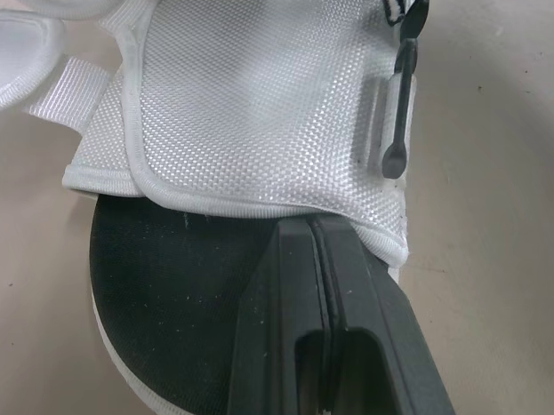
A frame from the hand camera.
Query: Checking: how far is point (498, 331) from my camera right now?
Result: 0.094 m
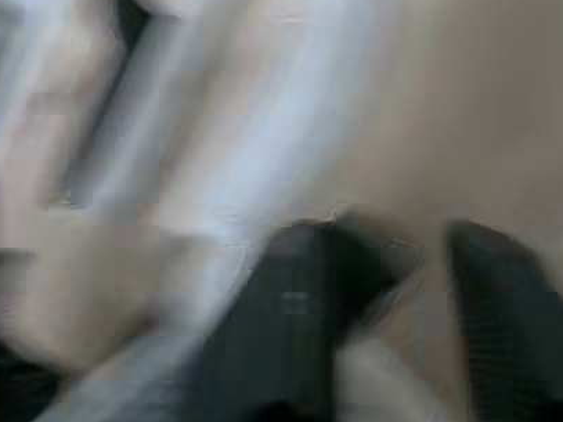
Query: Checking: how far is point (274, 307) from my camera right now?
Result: 0.067 m
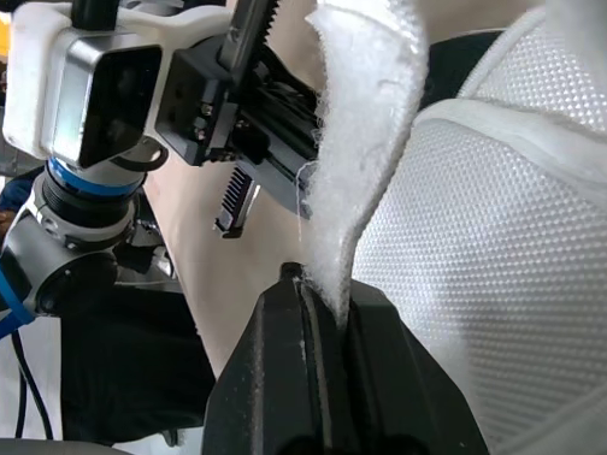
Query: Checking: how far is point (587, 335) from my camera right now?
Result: 0.094 m
